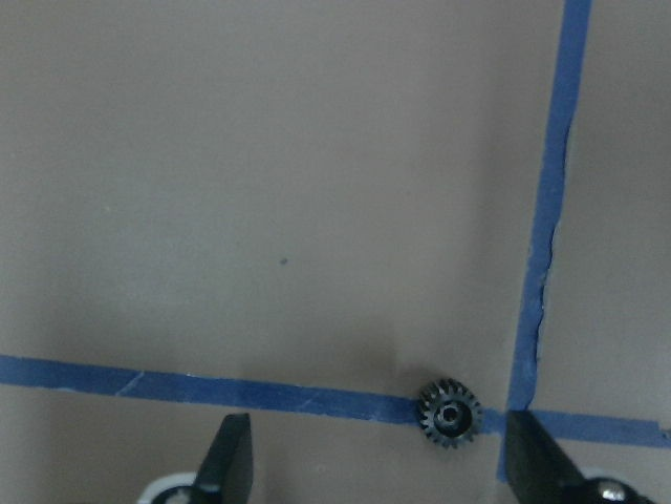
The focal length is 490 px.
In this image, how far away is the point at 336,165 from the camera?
17.1 cm

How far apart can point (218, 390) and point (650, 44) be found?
0.652 ft

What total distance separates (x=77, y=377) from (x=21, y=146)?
0.269ft

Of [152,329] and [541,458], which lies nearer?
[541,458]

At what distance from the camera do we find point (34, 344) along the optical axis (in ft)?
0.554

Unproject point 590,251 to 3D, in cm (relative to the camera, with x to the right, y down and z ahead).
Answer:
(9.2, -0.1, 17.7)

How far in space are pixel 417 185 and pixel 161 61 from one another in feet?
0.322

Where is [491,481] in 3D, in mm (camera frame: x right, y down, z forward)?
(56, 84, 179)

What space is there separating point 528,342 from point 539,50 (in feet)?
0.343

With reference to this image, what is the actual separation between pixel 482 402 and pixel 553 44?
13.1 centimetres

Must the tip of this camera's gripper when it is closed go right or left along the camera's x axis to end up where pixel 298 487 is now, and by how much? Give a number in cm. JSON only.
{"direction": "left", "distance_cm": 2.7}

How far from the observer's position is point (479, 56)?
172mm

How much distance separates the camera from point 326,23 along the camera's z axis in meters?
0.169

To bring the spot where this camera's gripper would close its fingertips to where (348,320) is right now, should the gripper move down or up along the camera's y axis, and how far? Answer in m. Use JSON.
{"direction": "up", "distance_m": 0.034}

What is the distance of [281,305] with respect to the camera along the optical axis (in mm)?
172

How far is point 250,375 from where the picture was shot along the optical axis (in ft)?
0.567

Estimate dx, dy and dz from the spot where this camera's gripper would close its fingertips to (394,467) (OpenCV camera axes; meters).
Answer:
(0.008, 0.020, 0.017)

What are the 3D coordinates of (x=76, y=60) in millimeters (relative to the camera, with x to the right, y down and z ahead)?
(-90, -66, 165)

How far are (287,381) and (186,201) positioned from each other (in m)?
0.073

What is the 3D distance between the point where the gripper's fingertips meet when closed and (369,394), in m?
0.017

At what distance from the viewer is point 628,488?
0.105m

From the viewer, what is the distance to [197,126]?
16.8cm

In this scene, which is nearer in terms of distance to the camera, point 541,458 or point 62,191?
point 541,458

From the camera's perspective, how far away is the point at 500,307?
176mm

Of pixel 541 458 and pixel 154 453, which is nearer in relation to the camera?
pixel 541 458
